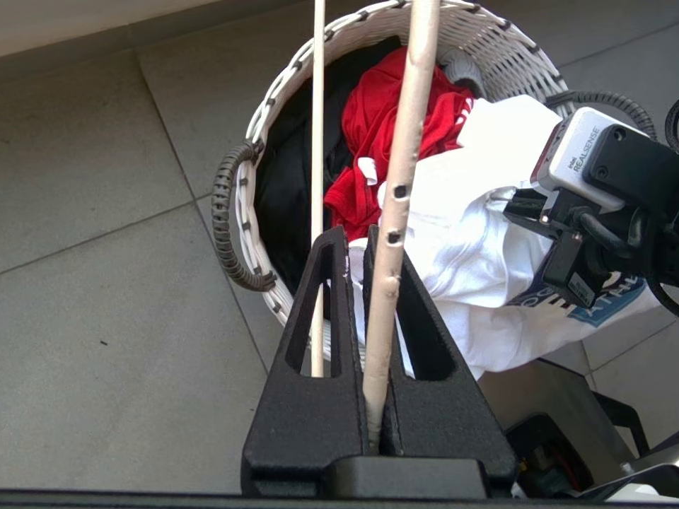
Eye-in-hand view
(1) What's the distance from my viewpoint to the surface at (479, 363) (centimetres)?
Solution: about 42.0 cm
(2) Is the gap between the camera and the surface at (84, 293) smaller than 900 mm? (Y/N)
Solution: Y
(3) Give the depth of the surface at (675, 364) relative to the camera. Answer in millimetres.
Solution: about 1034 mm
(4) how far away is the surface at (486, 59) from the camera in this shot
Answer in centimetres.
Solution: about 51.0 cm
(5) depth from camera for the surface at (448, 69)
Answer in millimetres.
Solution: about 512 mm
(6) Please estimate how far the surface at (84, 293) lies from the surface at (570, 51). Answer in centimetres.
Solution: about 95.9 cm
